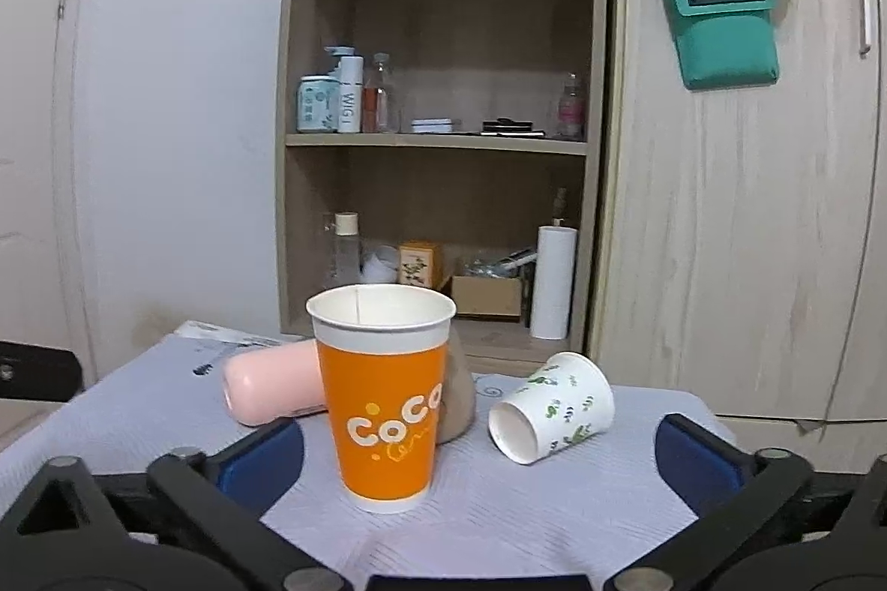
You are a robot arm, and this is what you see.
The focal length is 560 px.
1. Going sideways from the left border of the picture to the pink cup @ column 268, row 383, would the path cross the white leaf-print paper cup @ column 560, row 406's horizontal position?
no
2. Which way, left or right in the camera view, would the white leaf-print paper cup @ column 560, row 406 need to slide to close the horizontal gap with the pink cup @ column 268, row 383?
left
